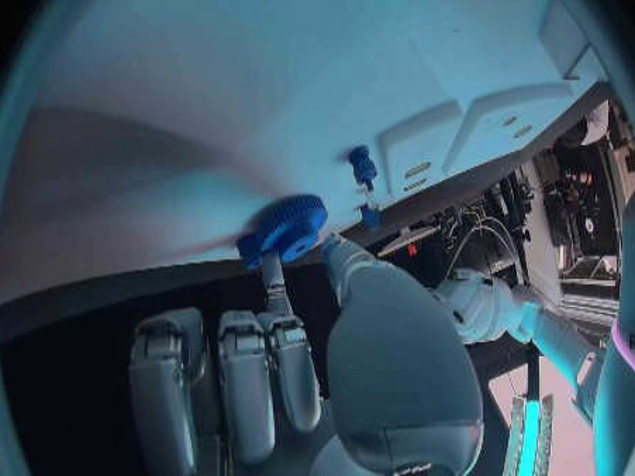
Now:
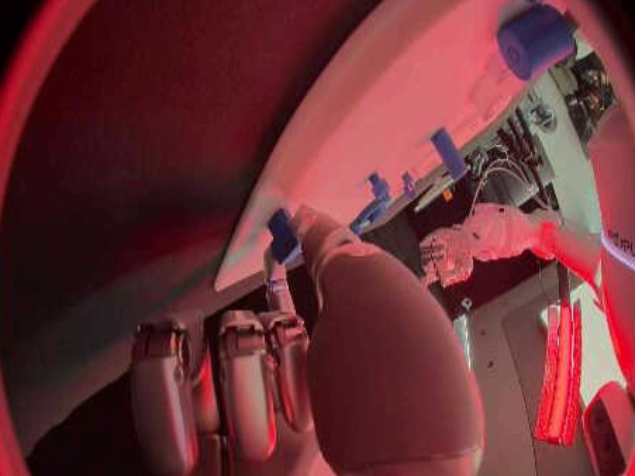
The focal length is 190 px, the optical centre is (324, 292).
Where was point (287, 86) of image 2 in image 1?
out of view
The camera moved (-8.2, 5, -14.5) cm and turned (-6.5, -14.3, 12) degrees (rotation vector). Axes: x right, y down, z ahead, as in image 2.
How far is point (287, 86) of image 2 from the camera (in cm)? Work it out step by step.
Match in image 1: out of view, so can't triangulate
Depth by eye ≈ 5.1 cm
